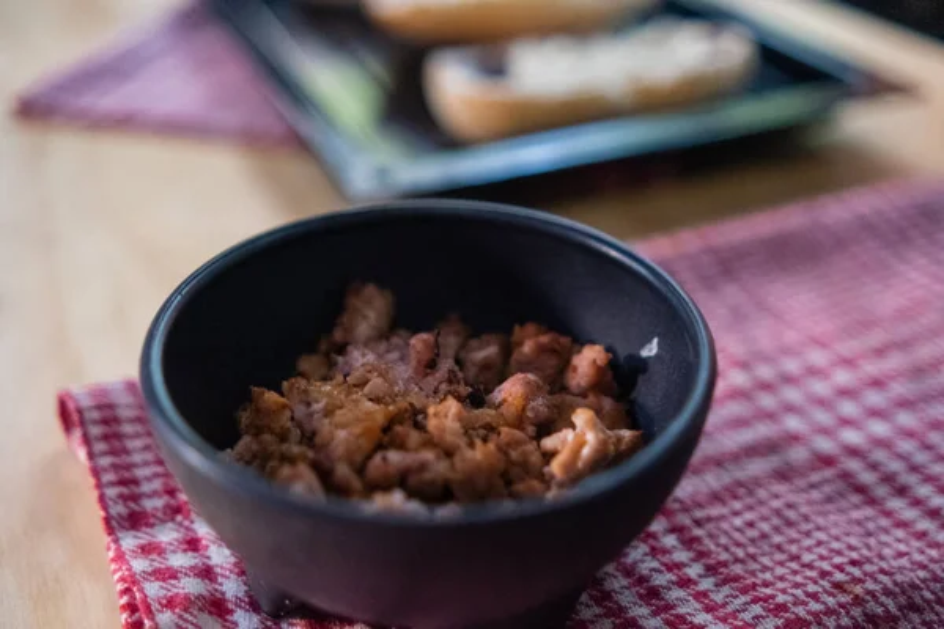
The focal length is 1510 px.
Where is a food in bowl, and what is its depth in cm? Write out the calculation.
Location: (436, 412)
Endpoints: (238, 415), (625, 409)
Apparent size = √((625 - 238)² + (415 - 409)²) = 387 px
Physical size ≈ 8.6 cm
Distance = focal length · physical size / apparent size = 1510 · 8.6 / 387 = 33.6 cm
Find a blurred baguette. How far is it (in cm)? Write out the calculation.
Location: (584, 76)
Endpoints: (427, 98), (754, 54)
Apparent size = √((754 - 427)² + (98 - 54)²) = 330 px
Physical size ≈ 12.4 cm
Distance = focal length · physical size / apparent size = 1510 · 12.4 / 330 = 56.7 cm
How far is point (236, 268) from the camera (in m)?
0.356
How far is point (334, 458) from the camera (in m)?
0.319
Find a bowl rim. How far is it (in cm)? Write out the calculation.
Location: (471, 514)
Endpoints: (140, 378), (711, 359)
Apparent size = √((711 - 140)² + (378 - 359)²) = 571 px
Physical size ≈ 11.8 cm
Distance = focal length · physical size / apparent size = 1510 · 11.8 / 571 = 31.2 cm
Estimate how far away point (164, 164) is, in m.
0.590
